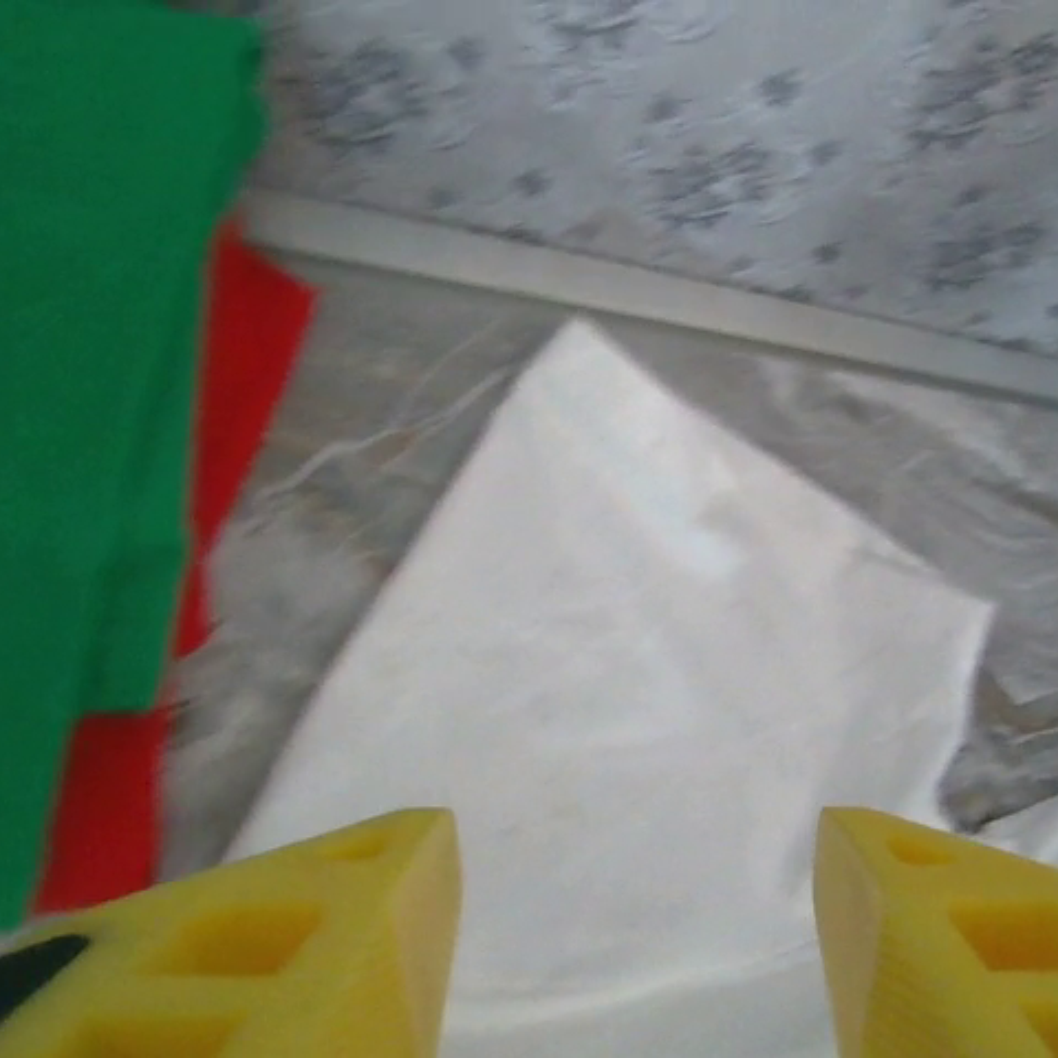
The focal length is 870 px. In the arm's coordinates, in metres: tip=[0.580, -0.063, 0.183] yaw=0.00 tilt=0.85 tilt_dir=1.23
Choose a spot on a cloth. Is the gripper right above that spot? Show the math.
Cloth: at (87, 137)
Spot straight below the gripper: (431, 843)
Error right in the picture ≈ -0.094 m
Error up in the picture ≈ 0.142 m
Picture right, in the arm's axes = (cos(yaw), sin(yaw)) = (cos(0.00), sin(0.00)) = (1.000, 0.000)
Picture up, in the arm's axes = (-sin(yaw), cos(yaw)) = (0.000, 1.000)
Move = error right · picture right + error up · picture up = -0.094 · (1.000, 0.000) + 0.142 · (0.000, 1.000) = (-0.094, 0.142) m
Target = tip + move = (0.580, -0.063) + (-0.094, 0.142) = (0.486, 0.079) m
Distance to move = √((-0.094)² + 0.142²) = 0.170 m
Lined up (within 0.02 m)? 0.170 ≥ 0.02, so no
